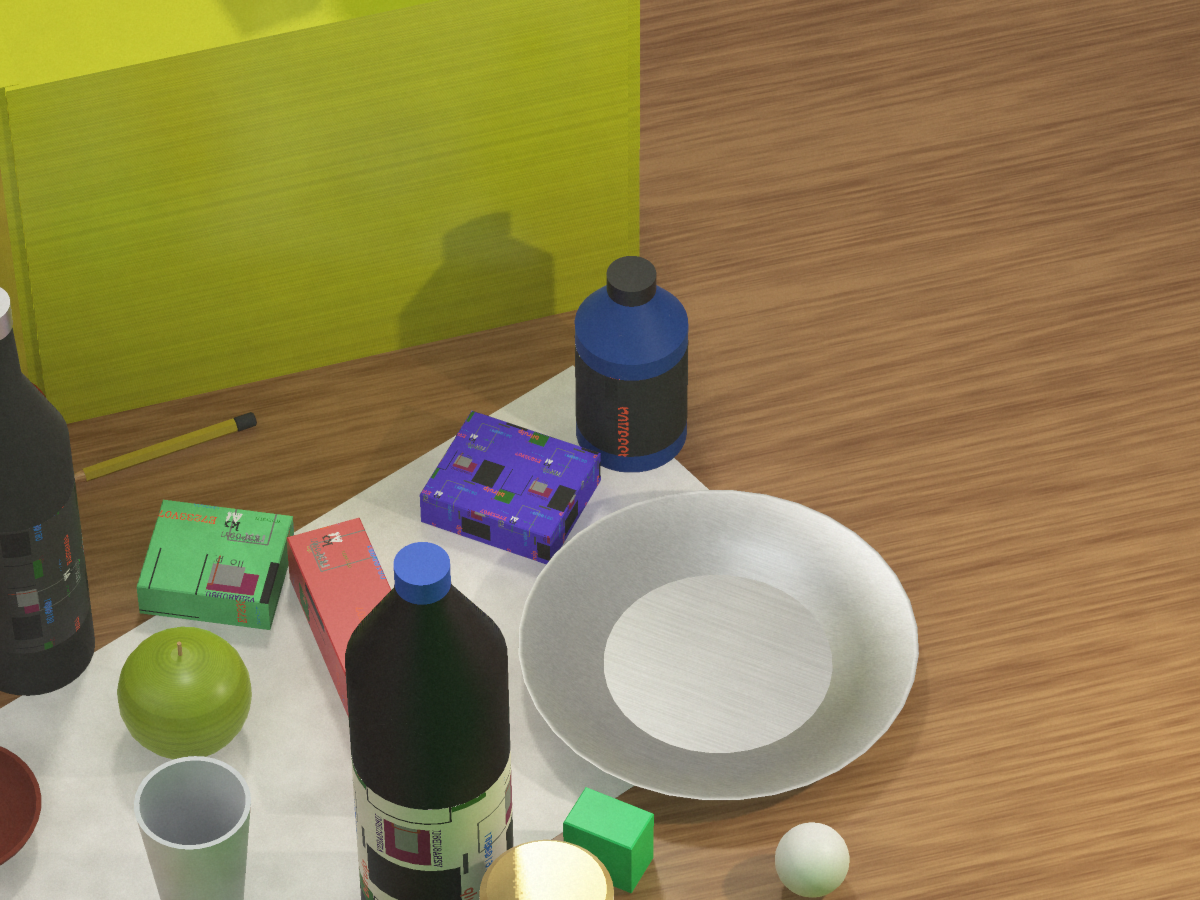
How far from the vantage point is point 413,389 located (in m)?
3.137

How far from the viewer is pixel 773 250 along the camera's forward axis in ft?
10.548

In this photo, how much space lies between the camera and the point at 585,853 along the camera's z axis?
9.054 feet

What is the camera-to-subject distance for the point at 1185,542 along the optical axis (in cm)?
305.1

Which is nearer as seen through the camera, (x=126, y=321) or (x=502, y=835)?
(x=502, y=835)

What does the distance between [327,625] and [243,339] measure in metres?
0.238

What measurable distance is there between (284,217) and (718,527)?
324mm

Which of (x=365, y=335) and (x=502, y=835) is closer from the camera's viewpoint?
(x=502, y=835)

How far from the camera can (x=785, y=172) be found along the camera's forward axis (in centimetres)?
326.2

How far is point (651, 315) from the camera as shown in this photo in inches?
118.64

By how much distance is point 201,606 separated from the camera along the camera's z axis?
3.001 meters

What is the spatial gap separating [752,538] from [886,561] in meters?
0.083

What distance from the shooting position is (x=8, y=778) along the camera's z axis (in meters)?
2.919

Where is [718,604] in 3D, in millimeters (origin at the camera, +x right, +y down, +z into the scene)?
(71, 93, 3014)

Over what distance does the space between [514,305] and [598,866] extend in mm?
521

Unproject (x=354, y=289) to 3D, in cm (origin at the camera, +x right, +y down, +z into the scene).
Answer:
(-15.3, -10.0, 310.7)

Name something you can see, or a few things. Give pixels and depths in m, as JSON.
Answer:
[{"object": "pencil", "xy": [166, 447], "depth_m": 3.095}, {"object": "bottle", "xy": [631, 370], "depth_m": 3.020}]
